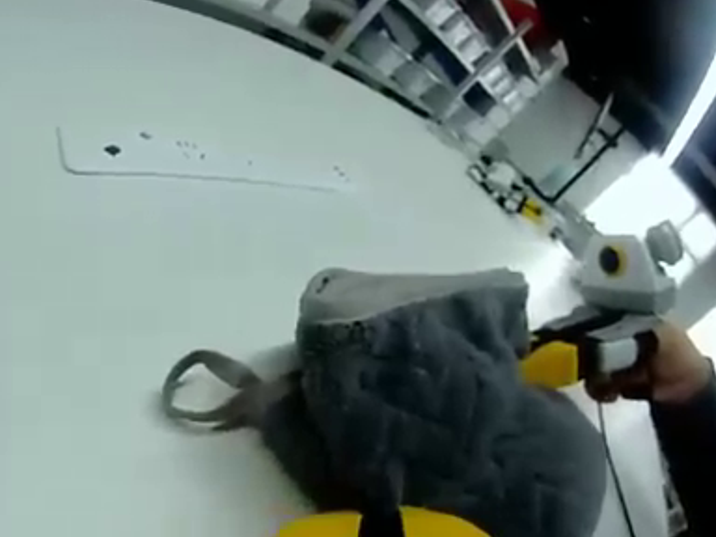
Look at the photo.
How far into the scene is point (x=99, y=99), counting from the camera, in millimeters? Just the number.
227

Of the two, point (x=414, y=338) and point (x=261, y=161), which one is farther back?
point (x=261, y=161)

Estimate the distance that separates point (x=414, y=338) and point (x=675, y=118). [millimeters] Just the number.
5353

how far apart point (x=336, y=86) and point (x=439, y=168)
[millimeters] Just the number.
285

